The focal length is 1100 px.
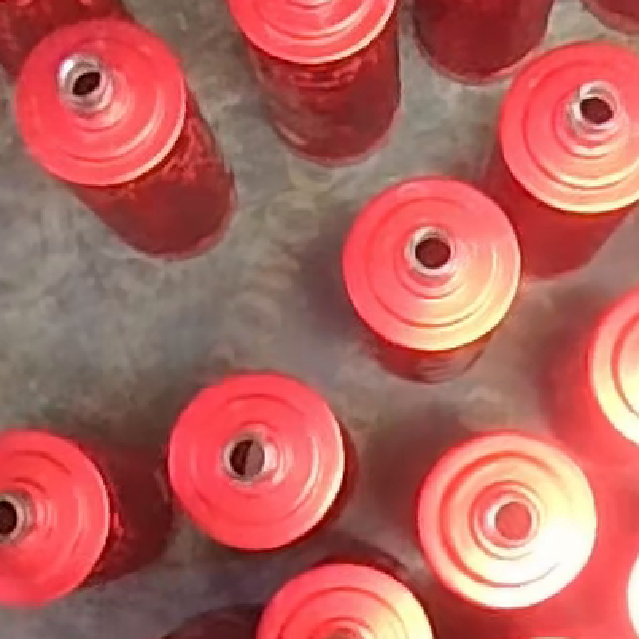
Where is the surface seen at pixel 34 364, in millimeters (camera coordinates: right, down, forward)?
(-187, 31, 734)

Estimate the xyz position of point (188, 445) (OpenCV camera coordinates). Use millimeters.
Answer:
(-64, 63, 543)

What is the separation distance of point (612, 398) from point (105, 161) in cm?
27.9

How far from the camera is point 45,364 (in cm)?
73.6

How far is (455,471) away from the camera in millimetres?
526

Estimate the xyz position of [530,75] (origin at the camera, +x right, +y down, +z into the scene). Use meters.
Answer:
(0.105, -0.120, 0.556)

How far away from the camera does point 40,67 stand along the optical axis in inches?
22.52

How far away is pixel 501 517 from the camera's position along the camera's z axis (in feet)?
1.630

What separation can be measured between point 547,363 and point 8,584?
0.360 m

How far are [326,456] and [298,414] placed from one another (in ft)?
0.083

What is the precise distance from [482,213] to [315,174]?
21.7cm

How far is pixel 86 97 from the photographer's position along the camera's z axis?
56.0 cm

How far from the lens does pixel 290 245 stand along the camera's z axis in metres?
0.723

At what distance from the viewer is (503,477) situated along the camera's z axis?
51.6cm

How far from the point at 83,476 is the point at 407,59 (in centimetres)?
36.2

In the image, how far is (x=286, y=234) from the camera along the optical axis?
0.737 m

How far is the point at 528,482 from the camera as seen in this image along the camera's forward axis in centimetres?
51.6

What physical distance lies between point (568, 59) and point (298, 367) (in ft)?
0.875
